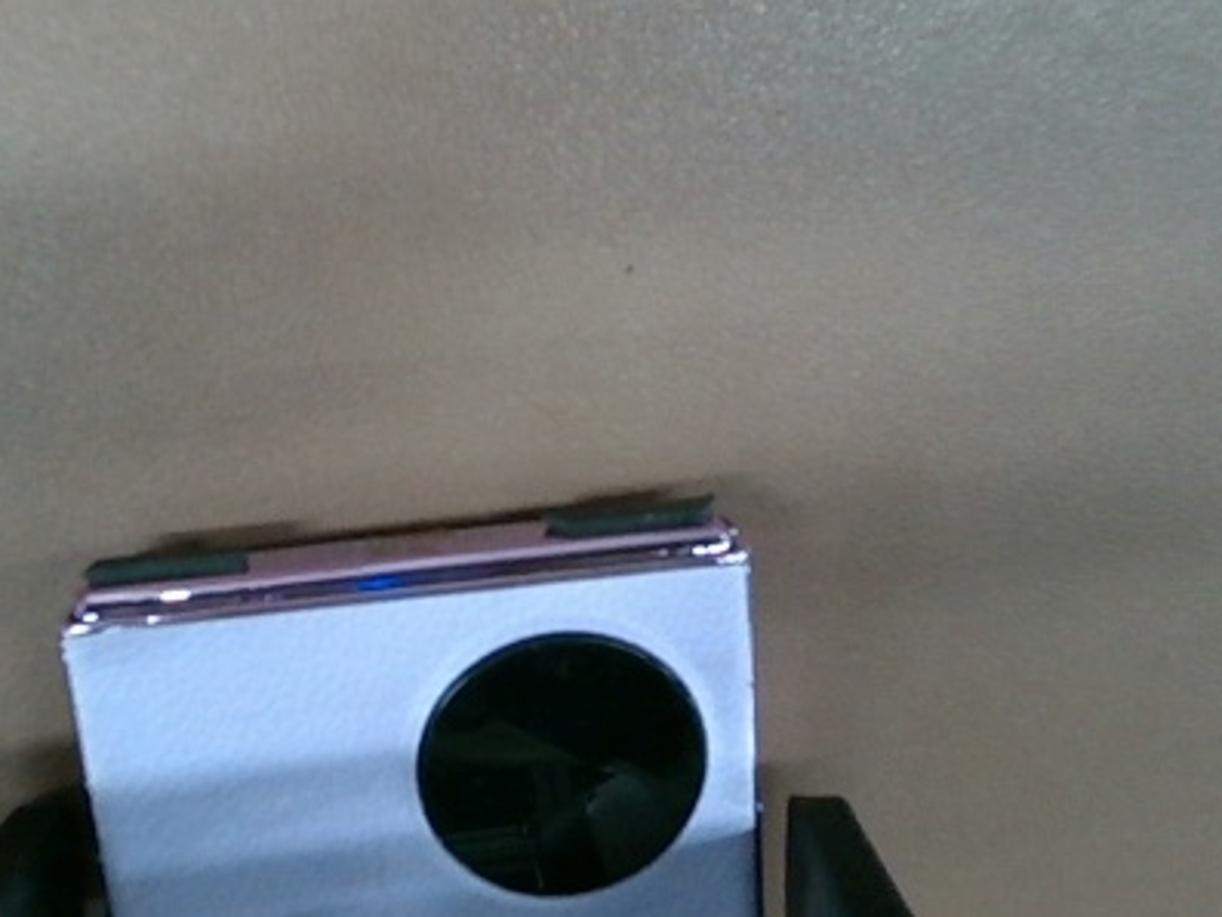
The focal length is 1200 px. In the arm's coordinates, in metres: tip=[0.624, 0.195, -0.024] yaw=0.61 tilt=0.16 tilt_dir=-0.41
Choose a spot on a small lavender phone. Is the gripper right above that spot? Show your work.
Small lavender phone: at (263, 850)
Going straight down, the gripper lands at: (439, 824)
Offset right in the picture ≈ -0.019 m
Offset up in the picture ≈ 0.017 m, ignoring height (the point only appears below the landing spot because of the viewpoint)
Picture right, in the arm's axes = (cos(yaw), sin(yaw)) = (cos(0.61), sin(0.61)) = (0.820, 0.573)
Picture up, in the arm's axes = (-sin(yaw), cos(yaw)) = (-0.573, 0.820)
Move = offset right × picture right + offset up × picture up = -0.019 × (0.820, 0.573) + 0.017 × (-0.573, 0.820) = (-0.025, 0.003) m
Goal = tip + move = (0.624, 0.195) + (-0.025, 0.003) = (0.599, 0.198) m
Length of the move = √((-0.025)² + 0.003²) = 0.025 m
Lined up (within 0.02 m)? 0.025 ≥ 0.02, so no
